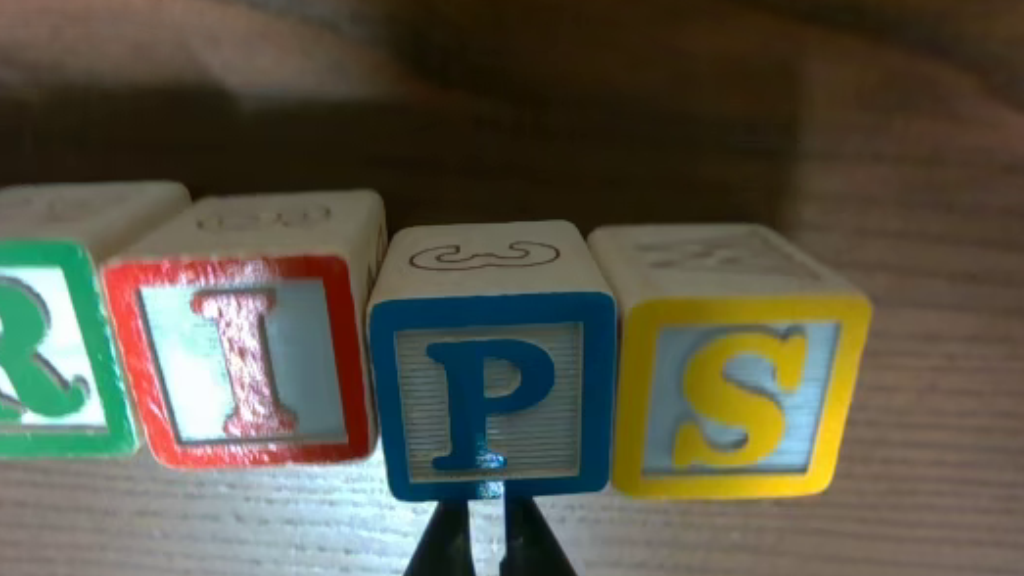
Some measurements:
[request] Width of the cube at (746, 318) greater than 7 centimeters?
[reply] No.
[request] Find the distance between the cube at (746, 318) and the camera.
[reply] The camera is separated from the cube at (746, 318) by 7.6 centimeters.
